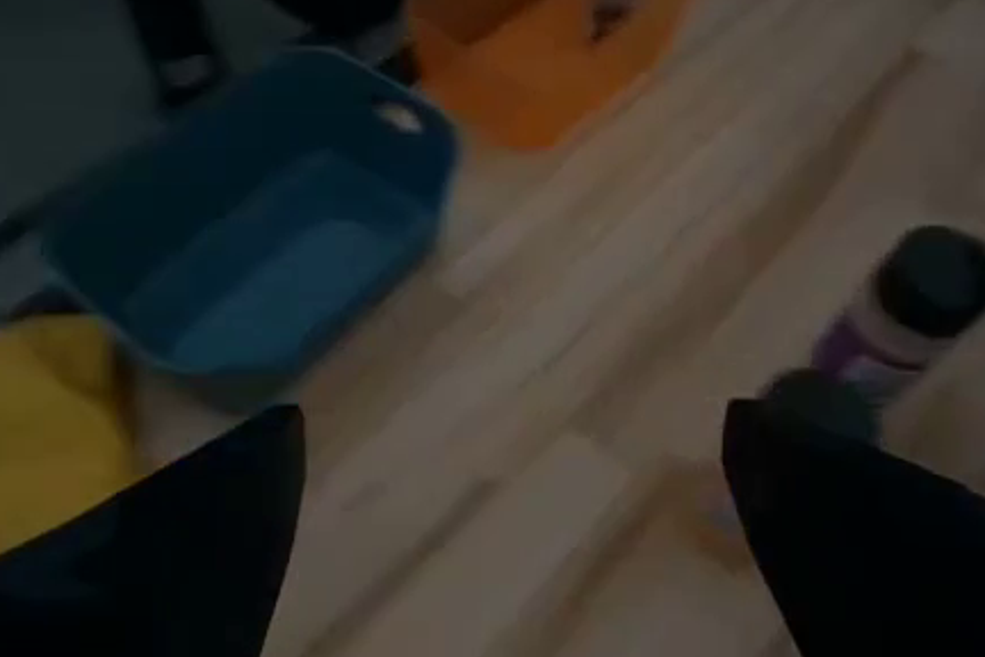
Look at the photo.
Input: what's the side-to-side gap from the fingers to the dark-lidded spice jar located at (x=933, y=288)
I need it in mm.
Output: right by 189
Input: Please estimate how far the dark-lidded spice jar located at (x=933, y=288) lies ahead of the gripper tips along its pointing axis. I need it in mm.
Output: 192
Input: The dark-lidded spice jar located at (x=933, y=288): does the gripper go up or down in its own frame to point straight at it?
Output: down
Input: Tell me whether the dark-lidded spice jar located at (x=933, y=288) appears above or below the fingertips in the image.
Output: above
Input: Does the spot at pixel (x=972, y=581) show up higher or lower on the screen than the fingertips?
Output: lower
